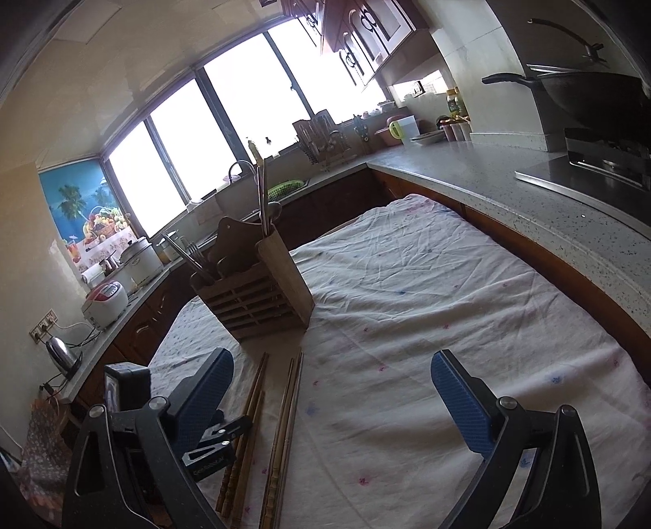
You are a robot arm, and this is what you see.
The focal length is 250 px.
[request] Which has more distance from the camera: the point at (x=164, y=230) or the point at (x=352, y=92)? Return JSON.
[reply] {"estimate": "point at (x=164, y=230)"}
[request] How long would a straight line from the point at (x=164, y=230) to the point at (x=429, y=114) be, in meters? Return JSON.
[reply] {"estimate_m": 2.18}
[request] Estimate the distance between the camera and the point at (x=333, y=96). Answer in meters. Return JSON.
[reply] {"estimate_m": 1.53}
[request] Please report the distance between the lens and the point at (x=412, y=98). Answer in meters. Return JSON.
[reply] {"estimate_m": 1.23}
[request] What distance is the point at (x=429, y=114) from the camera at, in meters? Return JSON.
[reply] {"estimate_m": 1.16}
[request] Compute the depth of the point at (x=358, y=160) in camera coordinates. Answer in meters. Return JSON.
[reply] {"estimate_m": 1.31}
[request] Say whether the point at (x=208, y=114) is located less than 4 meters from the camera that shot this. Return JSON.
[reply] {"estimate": true}
